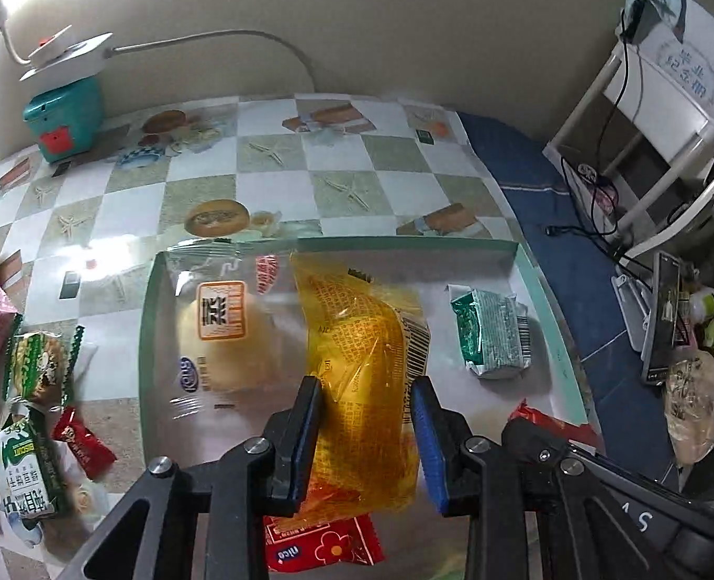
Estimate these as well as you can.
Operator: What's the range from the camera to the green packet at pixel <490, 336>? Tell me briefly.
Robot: 205 millimetres or so.
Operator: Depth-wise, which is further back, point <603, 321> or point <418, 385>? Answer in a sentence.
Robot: Point <603, 321> is further away.
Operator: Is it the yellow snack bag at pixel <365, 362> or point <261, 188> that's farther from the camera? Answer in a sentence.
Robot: Point <261, 188> is the more distant one.
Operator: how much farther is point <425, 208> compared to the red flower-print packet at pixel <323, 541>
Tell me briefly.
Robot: 177 millimetres more distance.
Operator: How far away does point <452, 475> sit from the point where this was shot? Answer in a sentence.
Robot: The depth is 66 millimetres.
